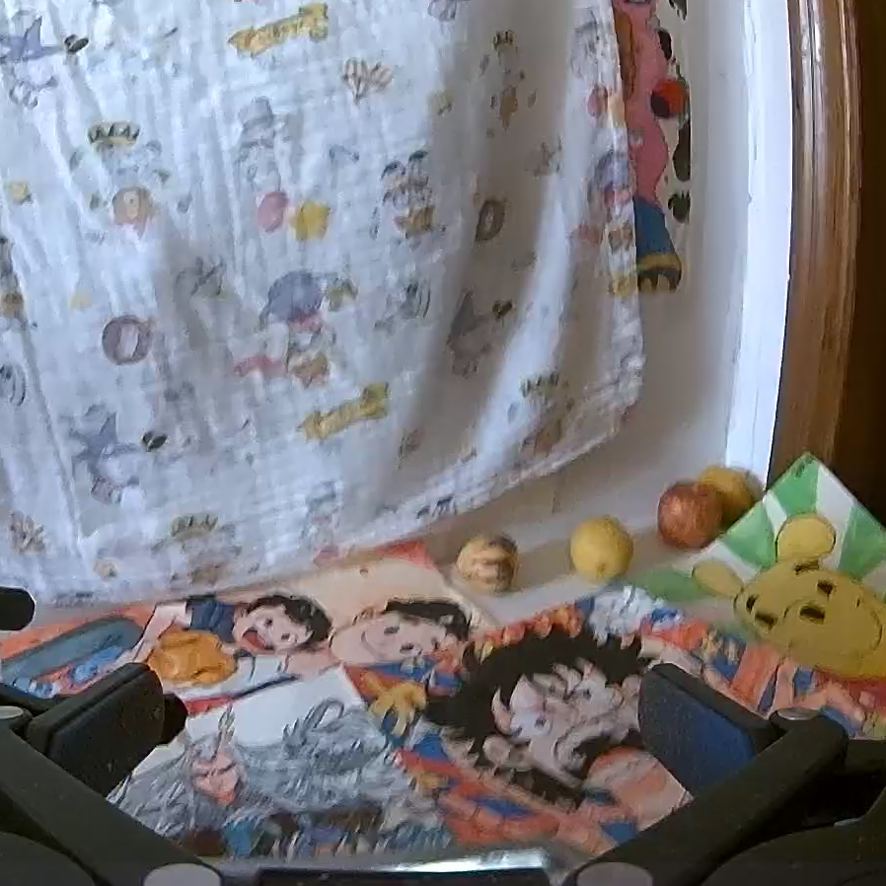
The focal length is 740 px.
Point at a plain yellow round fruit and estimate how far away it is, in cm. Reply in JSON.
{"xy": [602, 545], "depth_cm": 62.4}
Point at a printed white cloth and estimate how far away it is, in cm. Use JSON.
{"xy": [114, 206], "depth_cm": 45.4}
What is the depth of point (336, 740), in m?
0.46
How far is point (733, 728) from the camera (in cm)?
9.7
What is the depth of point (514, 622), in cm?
59.1
